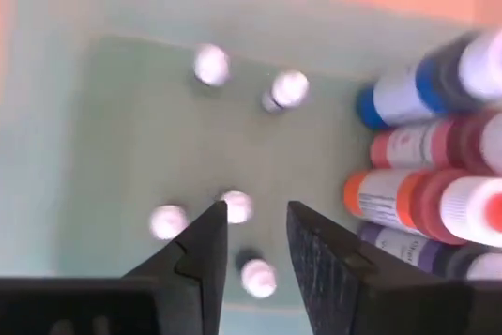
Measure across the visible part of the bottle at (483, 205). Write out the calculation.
True span ≈ 2.6 cm
Endpoints: (481, 242), (485, 177)
Span in the image = √((485 - 481)² + (242 - 177)²) = 65 px
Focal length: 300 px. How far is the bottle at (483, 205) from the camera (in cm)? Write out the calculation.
Depth = focal length · true span / span in the image = 300 · 2.6 / 65 = 12.0 cm
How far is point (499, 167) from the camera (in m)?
0.129
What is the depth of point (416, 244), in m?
0.165
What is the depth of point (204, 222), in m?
0.083
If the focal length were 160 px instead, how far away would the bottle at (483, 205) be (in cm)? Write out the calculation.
Depth = focal length · true span / span in the image = 160 · 2.6 / 65 = 6.4 cm
